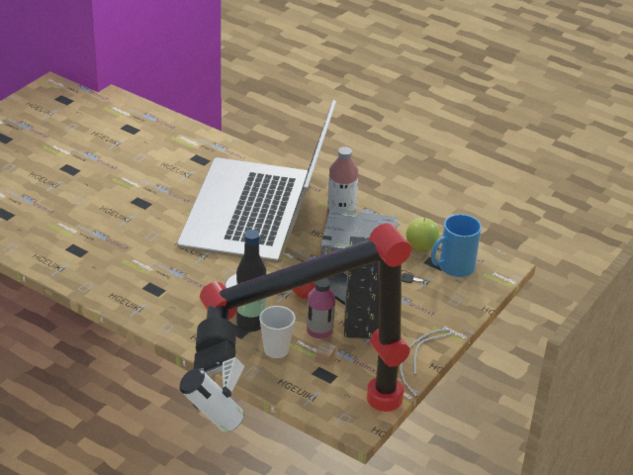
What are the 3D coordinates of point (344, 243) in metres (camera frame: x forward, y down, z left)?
(2.930, 0.014, -0.061)

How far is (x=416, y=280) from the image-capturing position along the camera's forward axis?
2.916m

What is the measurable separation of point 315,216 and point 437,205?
1.514 metres

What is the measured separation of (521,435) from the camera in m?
3.718

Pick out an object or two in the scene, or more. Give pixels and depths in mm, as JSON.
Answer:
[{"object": "bottle", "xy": [343, 182], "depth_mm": 3016}]

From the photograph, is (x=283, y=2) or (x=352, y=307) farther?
(x=283, y=2)

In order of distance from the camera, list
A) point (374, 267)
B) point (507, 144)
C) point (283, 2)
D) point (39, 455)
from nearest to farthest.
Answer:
point (374, 267) → point (39, 455) → point (507, 144) → point (283, 2)

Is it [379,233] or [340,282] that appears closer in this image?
[379,233]

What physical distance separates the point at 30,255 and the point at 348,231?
2.284 feet

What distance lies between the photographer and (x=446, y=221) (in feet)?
9.548

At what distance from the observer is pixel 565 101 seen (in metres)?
5.095

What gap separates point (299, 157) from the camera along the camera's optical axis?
473.0cm

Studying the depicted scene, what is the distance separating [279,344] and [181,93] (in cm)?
130.5

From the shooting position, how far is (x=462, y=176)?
184.27 inches

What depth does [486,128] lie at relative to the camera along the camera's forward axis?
492.8 centimetres

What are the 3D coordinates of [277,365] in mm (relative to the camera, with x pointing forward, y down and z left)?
(2694, 256, 78)

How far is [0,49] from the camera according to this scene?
142.06 inches

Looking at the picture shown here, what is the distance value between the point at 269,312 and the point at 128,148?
0.765 metres
